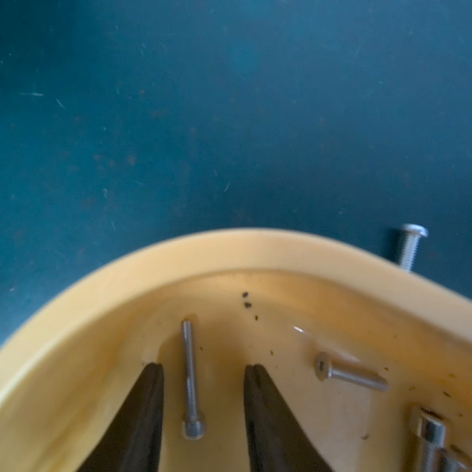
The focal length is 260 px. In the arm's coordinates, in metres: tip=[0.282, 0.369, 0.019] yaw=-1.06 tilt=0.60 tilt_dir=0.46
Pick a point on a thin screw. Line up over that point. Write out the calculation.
Thin screw: pixel (191, 380)
Spot straight below the gripper: (198, 381)
Offset right in the image ~ -0.003 m
Offset up in the image ~ 0.001 m
Image right, in the arm's axes = (cos(yaw), sin(yaw)) = (cos(-1.06), sin(-1.06)) = (0.489, -0.872)
Image up, in the arm's axes = (-sin(yaw), cos(yaw)) = (0.872, 0.489)
Move = offset right * image right + offset up * image up = -0.003 * (0.489, -0.872) + 0.001 * (0.872, 0.489) = (-0.001, 0.003) m
Target = tip + move = (0.282, 0.369) + (-0.001, 0.003) = (0.281, 0.372) m
Distance to move = sqrt((-0.001)**2 + 0.003**2) = 0.003 m
Lined up already (within 0.02 m)? 0.003 < 0.02, so yes
